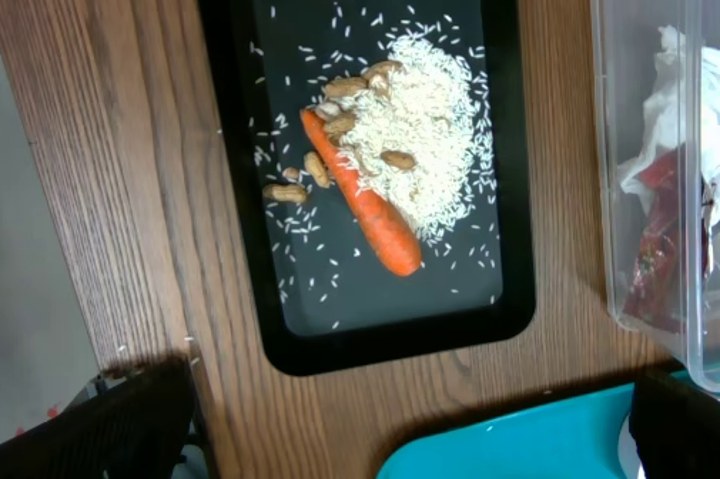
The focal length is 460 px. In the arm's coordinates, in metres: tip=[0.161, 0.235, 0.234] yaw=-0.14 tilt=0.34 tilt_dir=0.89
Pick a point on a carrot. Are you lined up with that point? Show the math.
Carrot: at (391, 238)
Where the gripper would land: (351, 216)
Error right in the image ≈ 0.026 m
Error up in the image ≈ -0.012 m
Image right, in the arm's axes = (cos(yaw), sin(yaw)) = (cos(-0.14), sin(-0.14)) = (0.990, -0.140)
Image up, in the arm's axes = (-sin(yaw), cos(yaw)) = (0.140, 0.990)
Move = error right × image right + error up × image up = 0.026 × (0.990, -0.140) + (-0.012) × (0.140, 0.990) = (0.024, -0.016) m
Target = tip + move = (0.161, 0.235) + (0.024, -0.016) = (0.185, 0.219) m
Length of the move = √(0.024² + (-0.016)²) = 0.029 m
Lined up (within 0.02 m)? 0.029 ≥ 0.02, so no
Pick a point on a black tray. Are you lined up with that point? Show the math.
Black tray: at (388, 317)
Where the gripper would land: (351, 216)
Error right in the image ≈ 0.027 m
Error up in the image ≈ -0.076 m
Image right, in the arm's axes = (cos(yaw), sin(yaw)) = (cos(-0.14), sin(-0.14)) = (0.990, -0.140)
Image up, in the arm's axes = (-sin(yaw), cos(yaw)) = (0.140, 0.990)
Move = error right × image right + error up × image up = 0.027 × (0.990, -0.140) + (-0.076) × (0.140, 0.990) = (0.016, -0.079) m
Target = tip + move = (0.161, 0.235) + (0.016, -0.079) = (0.177, 0.156) m
Length of the move = √(0.016² + (-0.079)²) = 0.081 m
Lined up (within 0.02 m)? 0.081 ≥ 0.02, so no
